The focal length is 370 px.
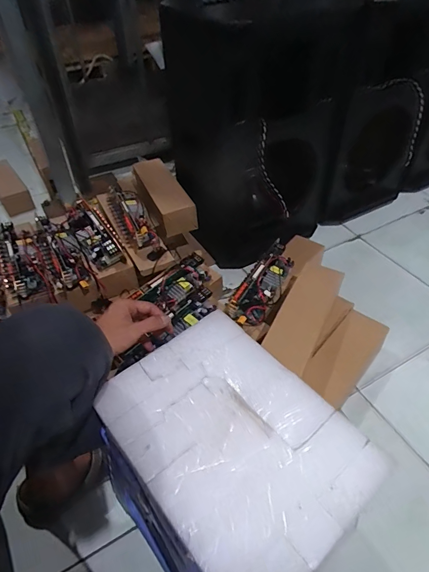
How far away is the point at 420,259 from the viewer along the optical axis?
1.06 meters

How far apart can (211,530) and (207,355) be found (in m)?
0.20

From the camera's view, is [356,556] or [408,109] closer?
[356,556]

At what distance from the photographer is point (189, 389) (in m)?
0.46

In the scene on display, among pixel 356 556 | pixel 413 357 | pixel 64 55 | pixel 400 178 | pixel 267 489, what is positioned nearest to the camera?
pixel 267 489

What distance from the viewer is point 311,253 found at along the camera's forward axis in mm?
1004

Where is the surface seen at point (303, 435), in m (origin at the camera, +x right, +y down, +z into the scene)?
(0.099, 0.167, 0.408)

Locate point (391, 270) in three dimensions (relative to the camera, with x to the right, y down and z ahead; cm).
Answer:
(49.8, -4.3, 103.6)

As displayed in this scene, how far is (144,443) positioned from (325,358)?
45.6 centimetres

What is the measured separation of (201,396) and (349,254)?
0.79 meters

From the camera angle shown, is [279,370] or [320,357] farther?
[320,357]

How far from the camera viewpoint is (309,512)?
13.92 inches

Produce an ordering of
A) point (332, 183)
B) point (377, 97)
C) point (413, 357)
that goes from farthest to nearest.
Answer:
point (332, 183)
point (377, 97)
point (413, 357)

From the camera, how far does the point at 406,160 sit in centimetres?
111.1

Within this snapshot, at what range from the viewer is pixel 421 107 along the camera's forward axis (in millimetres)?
1017

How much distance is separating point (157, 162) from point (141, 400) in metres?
0.81

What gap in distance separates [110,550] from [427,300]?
904 millimetres

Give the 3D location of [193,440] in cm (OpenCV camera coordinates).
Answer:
(-2.4, 17.1, 40.6)

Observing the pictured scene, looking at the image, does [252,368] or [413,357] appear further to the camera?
[413,357]

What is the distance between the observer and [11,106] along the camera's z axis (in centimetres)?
180.8

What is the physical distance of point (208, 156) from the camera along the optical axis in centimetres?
96.8

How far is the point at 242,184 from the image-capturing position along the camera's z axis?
105.5cm

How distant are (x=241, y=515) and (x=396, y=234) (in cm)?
103.2
